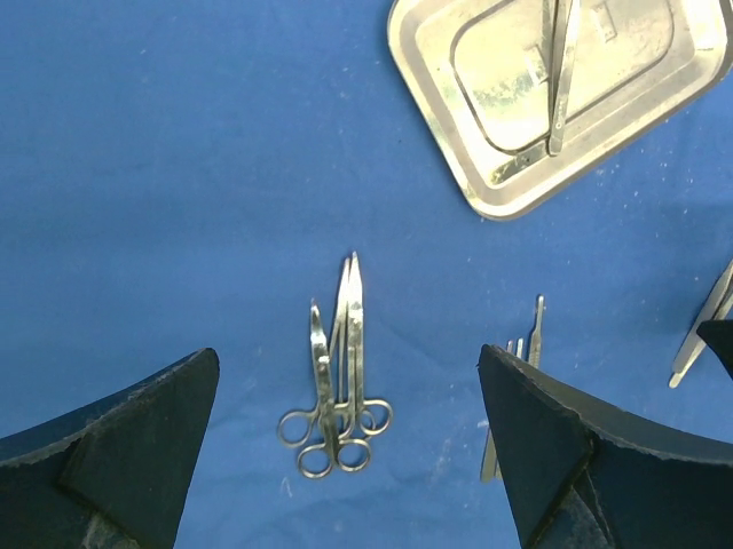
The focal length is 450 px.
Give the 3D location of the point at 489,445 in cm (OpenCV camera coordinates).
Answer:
(9.2, 13.4, 35.5)

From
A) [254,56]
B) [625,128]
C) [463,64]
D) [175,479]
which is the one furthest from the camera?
[625,128]

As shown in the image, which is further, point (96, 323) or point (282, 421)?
point (282, 421)

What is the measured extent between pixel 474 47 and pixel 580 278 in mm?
184

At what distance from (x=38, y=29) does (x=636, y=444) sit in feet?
1.036

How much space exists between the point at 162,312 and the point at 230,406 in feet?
0.253

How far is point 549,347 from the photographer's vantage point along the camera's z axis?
1.131ft

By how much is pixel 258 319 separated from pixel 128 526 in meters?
0.200

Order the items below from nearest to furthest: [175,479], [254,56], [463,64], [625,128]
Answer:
[175,479] → [254,56] → [463,64] → [625,128]

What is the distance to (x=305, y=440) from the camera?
1.039ft

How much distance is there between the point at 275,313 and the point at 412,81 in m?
0.173

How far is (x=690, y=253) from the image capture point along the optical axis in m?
0.363

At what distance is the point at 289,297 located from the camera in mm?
290

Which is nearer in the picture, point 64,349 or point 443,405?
point 64,349

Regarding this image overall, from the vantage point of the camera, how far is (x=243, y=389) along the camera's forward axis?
0.972 ft

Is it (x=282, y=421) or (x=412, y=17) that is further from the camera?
(x=282, y=421)

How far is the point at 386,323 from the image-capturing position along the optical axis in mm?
310

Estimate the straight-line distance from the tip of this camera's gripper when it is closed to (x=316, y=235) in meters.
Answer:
0.151

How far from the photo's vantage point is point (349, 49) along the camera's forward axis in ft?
0.895

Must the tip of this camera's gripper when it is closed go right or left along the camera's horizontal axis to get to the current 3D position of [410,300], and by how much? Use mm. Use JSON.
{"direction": "right", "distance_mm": 34}

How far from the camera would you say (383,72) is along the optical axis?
11.02 inches

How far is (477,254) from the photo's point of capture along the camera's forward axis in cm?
31.7

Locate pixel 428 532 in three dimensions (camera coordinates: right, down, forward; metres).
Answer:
(0.045, 0.207, 0.359)

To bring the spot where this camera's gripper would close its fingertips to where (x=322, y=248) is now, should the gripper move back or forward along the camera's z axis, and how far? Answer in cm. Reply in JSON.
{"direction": "forward", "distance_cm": 14.2}

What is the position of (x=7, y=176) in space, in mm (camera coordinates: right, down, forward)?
(-202, -56, 243)

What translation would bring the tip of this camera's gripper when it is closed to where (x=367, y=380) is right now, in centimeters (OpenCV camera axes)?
(0.3, 4.8, 16.9)

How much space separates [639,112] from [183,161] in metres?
0.321
